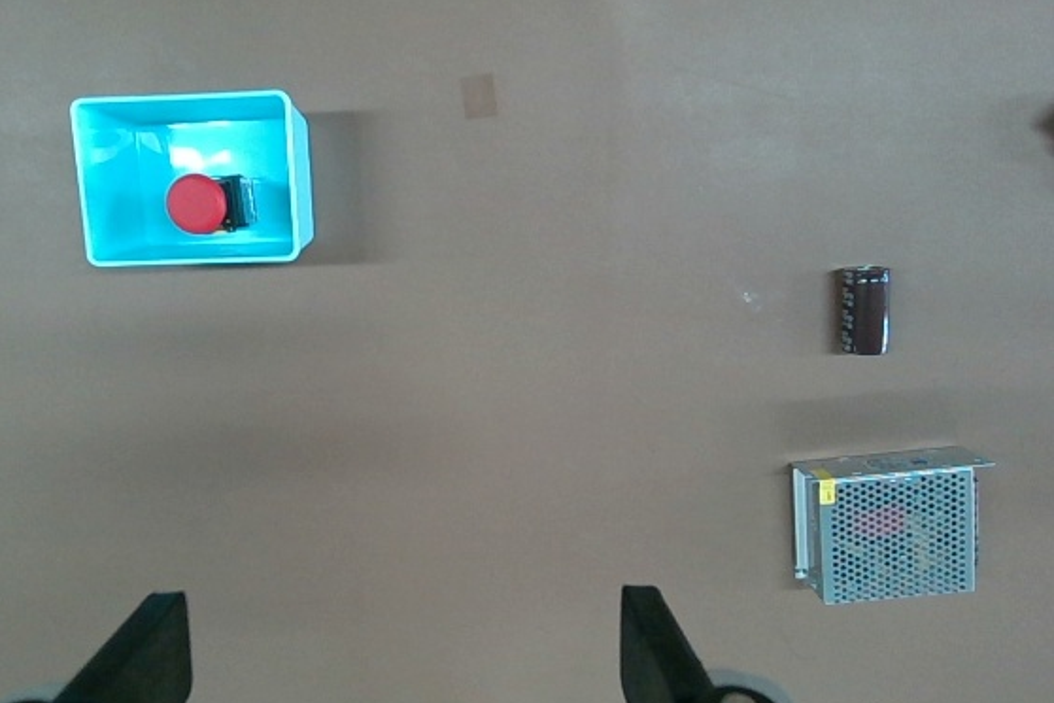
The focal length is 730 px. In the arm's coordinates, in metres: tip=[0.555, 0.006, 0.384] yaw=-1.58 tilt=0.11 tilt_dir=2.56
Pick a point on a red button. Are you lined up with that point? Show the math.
Red button: at (195, 205)
Where the gripper would land: (473, 317)
Offset right in the picture ~ -0.175 m
Offset up in the picture ~ 0.089 m
Picture right, in the arm's axes = (cos(yaw), sin(yaw)) = (cos(-1.58), sin(-1.58)) = (-0.009, -1.000)
Picture up, in the arm's axes = (-sin(yaw), cos(yaw)) = (1.000, -0.009)
Move = offset right * picture right + offset up * picture up = -0.175 * (-0.009, -1.000) + 0.089 * (1.000, -0.009) = (0.091, 0.174) m
Target = tip + move = (0.555, 0.006) + (0.091, 0.174) = (0.646, 0.180) m
Length of the move = sqrt(0.091**2 + 0.174**2) = 0.196 m
Lined up (within 0.02 m)? 0.196 >= 0.02, so no
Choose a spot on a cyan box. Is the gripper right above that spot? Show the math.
Cyan box: at (91, 186)
Where the gripper would land: (473, 317)
Offset right in the picture ~ -0.251 m
Offset up in the picture ~ 0.104 m
Picture right, in the arm's axes = (cos(yaw), sin(yaw)) = (cos(-1.58), sin(-1.58)) = (-0.009, -1.000)
Picture up, in the arm's axes = (-sin(yaw), cos(yaw)) = (1.000, -0.009)
Move = offset right * picture right + offset up * picture up = -0.251 * (-0.009, -1.000) + 0.104 * (1.000, -0.009) = (0.106, 0.250) m
Target = tip + move = (0.555, 0.006) + (0.106, 0.250) = (0.661, 0.256) m
Length of the move = sqrt(0.106**2 + 0.250**2) = 0.272 m
Lined up (within 0.02 m)? 0.272 >= 0.02, so no
